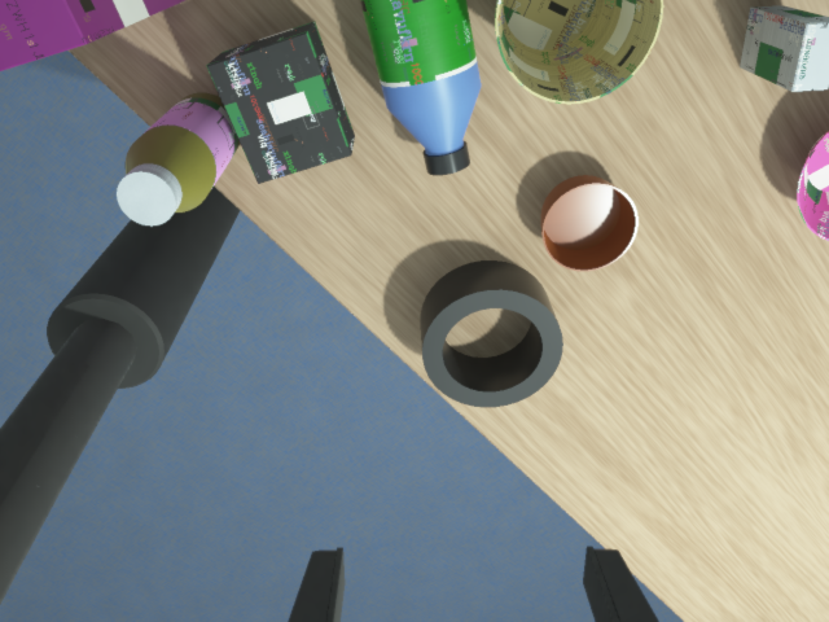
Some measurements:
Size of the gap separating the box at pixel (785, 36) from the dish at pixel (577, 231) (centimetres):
11 cm
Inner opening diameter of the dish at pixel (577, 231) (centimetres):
7 cm
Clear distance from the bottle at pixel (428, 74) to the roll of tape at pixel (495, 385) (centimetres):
9 cm
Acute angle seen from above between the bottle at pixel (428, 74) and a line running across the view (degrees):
77 deg
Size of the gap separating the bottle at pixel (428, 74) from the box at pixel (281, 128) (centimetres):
3 cm
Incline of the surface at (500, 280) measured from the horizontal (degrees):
90 deg
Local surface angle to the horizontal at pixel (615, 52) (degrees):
81 deg
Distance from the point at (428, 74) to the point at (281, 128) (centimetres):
10 cm
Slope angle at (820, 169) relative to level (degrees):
0 deg
